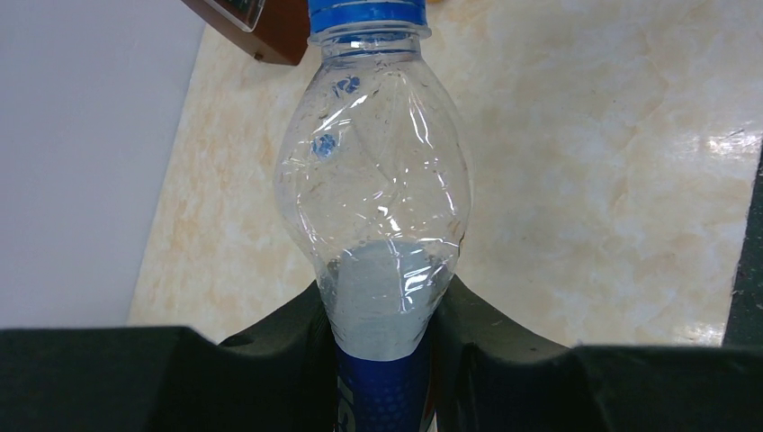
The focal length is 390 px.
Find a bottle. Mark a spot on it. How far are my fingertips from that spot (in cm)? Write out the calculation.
Where the fingertips would meet: pixel (387, 266), depth ≈ 14.9 cm
Bottle: pixel (372, 184), depth ≈ 8.9 cm
Ahead = object depth − fingertip depth = 8.9 − 14.9 = -6.0 cm
Right of the fingertips ≈ -0.4 cm
Down from the fingertips ≈ -2.6 cm
Distance = √(ahead² + right² + down²) = √((-6.0)² + (-0.4)² + (-2.6)²) = 6.6 cm
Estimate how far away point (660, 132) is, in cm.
24.7
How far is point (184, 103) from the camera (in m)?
0.635
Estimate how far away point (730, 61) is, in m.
0.234
